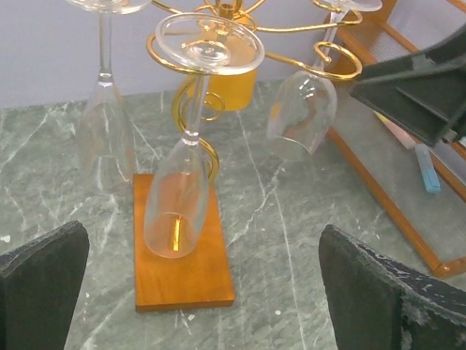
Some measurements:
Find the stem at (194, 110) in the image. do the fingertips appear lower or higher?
lower
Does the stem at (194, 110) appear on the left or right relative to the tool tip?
left
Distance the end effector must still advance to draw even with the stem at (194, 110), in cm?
14.2
